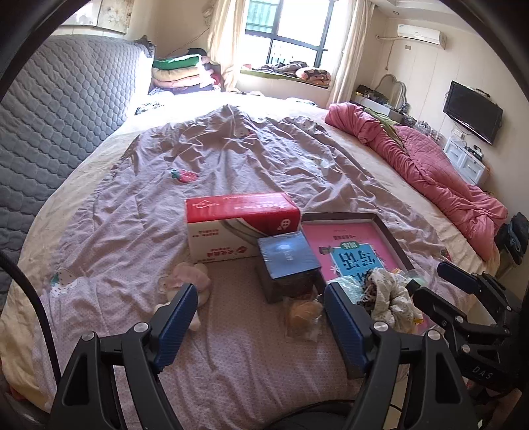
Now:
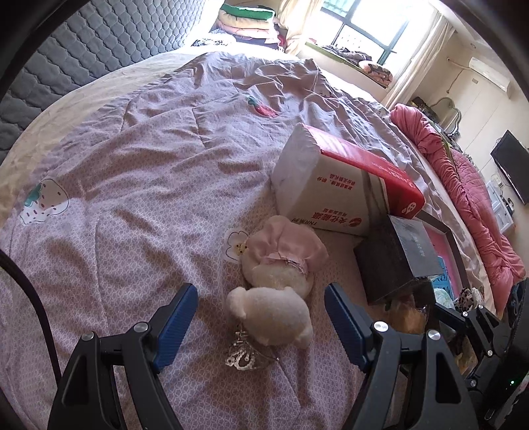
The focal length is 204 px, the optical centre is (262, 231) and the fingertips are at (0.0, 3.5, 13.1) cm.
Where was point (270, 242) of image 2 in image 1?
[173, 279]
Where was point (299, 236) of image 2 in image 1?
[187, 272]
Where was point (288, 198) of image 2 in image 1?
[190, 249]
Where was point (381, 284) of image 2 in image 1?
[265, 288]
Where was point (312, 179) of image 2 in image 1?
[191, 237]
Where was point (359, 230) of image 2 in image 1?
[251, 252]
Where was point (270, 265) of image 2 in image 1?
[173, 290]
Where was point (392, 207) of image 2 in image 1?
[265, 230]
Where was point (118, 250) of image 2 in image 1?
[108, 298]
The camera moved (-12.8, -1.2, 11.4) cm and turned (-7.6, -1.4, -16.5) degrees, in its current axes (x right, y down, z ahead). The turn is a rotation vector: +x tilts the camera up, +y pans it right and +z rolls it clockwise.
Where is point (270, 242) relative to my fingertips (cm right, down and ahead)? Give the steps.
In image 1: (173, 279)
Lens distortion: too large to triangulate
Depth by eye ≈ 14.3 cm
Right of the camera = (x - centre x) × depth / focal length = (270 - 262) × 14.3 / 204 = 0.6 cm
Down from the camera = (y - centre y) × depth / focal length = (242 - 231) × 14.3 / 204 = 0.8 cm
From the fingertips = (right, down, depth) - fingertips = (0.6, 0.8, 14.3) - (0.0, 3.5, 13.1) = (0.6, -2.7, 1.2) cm
Between the fingers? no
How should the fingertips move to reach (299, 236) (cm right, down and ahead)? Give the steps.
In image 1: (187, 272)
Lens distortion: too large to triangulate
Depth by eye ≈ 14.8 cm
Right of the camera = (x - centre x) × depth / focal length = (299 - 262) × 14.8 / 204 = 2.7 cm
Down from the camera = (y - centre y) × depth / focal length = (236 - 231) × 14.8 / 204 = 0.4 cm
From the fingertips = (right, down, depth) - fingertips = (2.7, 0.4, 14.8) - (0.0, 3.5, 13.1) = (2.7, -3.1, 1.7) cm
Between the fingers? no
